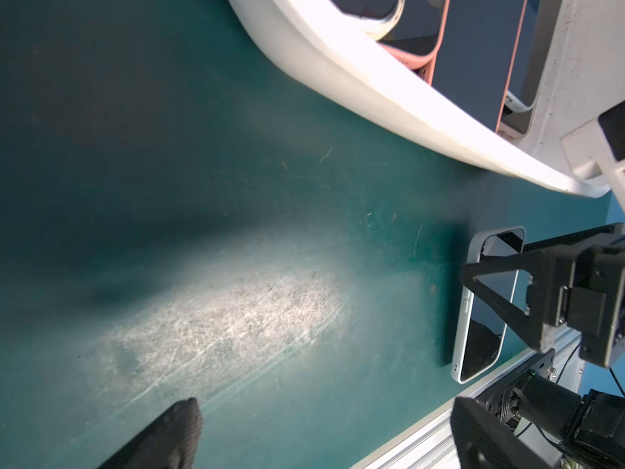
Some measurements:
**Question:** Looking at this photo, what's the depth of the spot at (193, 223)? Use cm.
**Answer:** 14.2 cm

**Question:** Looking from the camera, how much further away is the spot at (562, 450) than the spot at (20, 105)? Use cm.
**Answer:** 18.4 cm

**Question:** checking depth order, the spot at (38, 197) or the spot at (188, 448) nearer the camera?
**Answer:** the spot at (188, 448)

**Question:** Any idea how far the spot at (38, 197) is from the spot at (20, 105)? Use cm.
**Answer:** 3.2 cm

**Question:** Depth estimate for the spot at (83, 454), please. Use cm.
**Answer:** 13.3 cm

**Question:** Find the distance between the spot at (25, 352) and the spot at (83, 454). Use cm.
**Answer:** 5.9 cm

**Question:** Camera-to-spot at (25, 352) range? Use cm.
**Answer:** 11.9 cm

